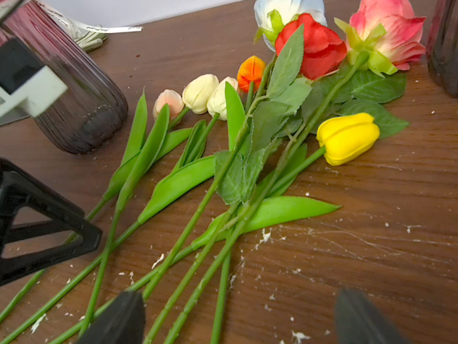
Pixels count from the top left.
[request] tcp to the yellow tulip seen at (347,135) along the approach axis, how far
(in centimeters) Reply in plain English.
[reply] 14.2 centimeters in the pointing direction.
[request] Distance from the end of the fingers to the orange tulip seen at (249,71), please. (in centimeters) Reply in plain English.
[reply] 26.1 centimeters from the fingertips.
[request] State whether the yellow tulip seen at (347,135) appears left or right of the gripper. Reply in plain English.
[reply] Right, I think.
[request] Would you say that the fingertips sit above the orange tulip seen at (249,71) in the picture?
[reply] No.
